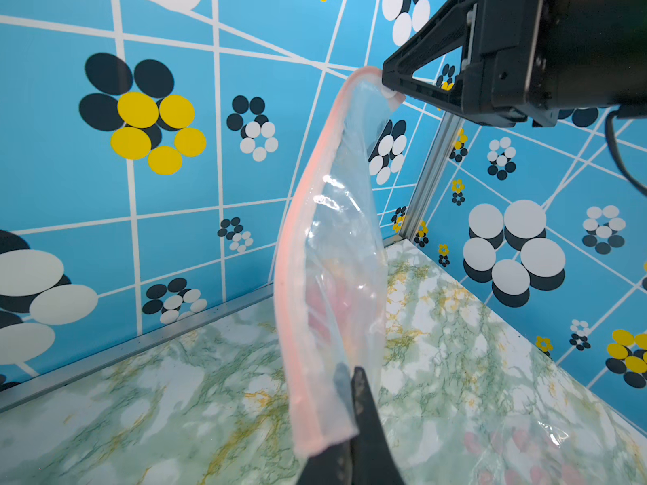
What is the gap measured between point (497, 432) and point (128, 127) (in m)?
0.591

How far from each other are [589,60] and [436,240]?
2.191ft

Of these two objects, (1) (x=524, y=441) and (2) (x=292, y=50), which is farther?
(1) (x=524, y=441)

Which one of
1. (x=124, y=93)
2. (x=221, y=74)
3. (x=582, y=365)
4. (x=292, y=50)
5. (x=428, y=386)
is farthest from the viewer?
(x=582, y=365)

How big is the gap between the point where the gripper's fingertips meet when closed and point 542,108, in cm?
13.8

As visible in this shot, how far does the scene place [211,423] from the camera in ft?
1.145

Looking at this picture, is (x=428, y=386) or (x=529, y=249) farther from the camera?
(x=529, y=249)

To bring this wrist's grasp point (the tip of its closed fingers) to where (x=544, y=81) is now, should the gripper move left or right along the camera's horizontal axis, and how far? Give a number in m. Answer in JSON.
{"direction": "right", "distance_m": 0.089}

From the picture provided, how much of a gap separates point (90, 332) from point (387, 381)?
16.29 inches

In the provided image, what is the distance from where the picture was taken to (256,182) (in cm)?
40.9

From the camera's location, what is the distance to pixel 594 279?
0.475 meters

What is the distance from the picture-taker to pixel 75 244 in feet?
1.041

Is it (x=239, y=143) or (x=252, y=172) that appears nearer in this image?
(x=239, y=143)

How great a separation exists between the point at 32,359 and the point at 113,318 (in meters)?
0.081

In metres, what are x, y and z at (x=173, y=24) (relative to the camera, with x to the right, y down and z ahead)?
(-0.140, -0.192, 0.257)

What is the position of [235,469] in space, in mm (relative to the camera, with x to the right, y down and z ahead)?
(-95, 233, 321)

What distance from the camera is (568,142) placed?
45.4 centimetres

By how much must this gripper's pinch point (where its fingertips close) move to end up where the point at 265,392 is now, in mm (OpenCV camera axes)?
(-84, 143, 287)

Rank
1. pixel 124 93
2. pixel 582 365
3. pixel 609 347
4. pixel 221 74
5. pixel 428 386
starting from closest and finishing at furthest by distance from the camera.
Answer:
pixel 124 93
pixel 221 74
pixel 428 386
pixel 609 347
pixel 582 365

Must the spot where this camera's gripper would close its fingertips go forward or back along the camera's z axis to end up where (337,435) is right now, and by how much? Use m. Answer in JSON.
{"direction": "back", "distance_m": 0.030}

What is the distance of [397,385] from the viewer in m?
0.421

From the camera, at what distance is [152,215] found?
0.347 meters

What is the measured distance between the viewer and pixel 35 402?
340 mm

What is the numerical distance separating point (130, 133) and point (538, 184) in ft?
2.175

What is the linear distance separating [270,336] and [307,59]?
0.383 m

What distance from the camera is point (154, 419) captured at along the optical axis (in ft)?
1.127

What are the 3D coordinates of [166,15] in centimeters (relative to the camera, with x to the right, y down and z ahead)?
(-14.3, -19.5, 25.1)
